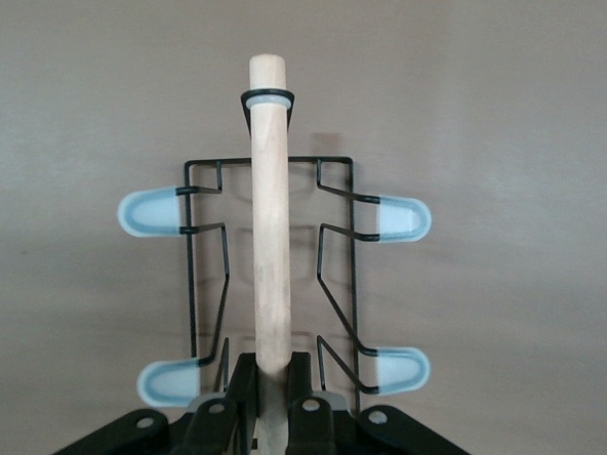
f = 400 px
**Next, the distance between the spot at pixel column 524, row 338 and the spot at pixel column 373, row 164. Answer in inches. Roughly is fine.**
Roughly 8 in

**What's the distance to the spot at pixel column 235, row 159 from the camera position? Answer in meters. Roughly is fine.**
Roughly 0.31 m

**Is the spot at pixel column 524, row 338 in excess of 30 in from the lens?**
No

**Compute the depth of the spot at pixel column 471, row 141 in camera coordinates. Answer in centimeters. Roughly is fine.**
Roughly 33 cm

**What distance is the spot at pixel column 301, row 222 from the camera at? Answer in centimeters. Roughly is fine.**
Roughly 32 cm

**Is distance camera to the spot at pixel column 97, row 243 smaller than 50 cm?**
Yes

